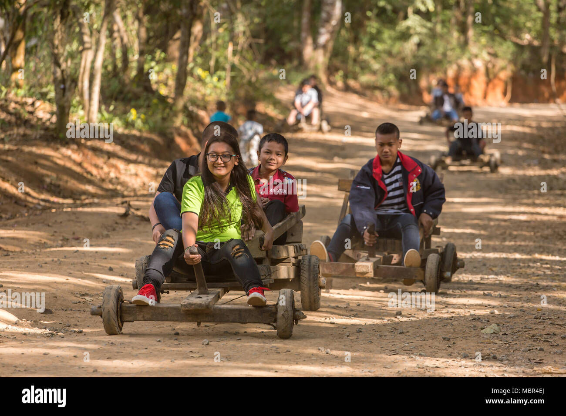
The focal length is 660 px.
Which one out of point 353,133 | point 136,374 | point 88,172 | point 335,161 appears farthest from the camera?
point 353,133

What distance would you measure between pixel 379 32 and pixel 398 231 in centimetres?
2739

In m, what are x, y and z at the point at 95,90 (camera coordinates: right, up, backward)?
(-3.87, 2.43, -13.71)

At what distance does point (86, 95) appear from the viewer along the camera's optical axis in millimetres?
13812

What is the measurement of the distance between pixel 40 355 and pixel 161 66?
15.2m

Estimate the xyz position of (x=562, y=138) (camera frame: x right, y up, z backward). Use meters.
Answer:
(8.82, 2.21, -20.98)

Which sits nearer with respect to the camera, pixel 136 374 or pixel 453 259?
pixel 136 374

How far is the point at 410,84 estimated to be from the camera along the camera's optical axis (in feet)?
104

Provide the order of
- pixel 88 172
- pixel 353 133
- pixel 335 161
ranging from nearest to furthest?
pixel 88 172 < pixel 335 161 < pixel 353 133

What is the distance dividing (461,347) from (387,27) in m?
30.6

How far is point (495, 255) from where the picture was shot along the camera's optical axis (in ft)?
28.3

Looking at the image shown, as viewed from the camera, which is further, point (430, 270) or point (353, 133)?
point (353, 133)

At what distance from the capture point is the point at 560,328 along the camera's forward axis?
5.05m

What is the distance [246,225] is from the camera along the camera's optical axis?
201 inches

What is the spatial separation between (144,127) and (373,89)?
17.4m

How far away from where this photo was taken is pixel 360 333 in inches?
201

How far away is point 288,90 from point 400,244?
19422mm

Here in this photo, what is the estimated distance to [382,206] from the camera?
6.95 m

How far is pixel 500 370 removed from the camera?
155 inches

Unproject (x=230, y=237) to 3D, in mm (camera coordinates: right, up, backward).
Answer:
(-393, -221, -4934)

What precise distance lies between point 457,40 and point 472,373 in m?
31.9

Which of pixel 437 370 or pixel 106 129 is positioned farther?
pixel 106 129

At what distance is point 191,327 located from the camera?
17.3ft
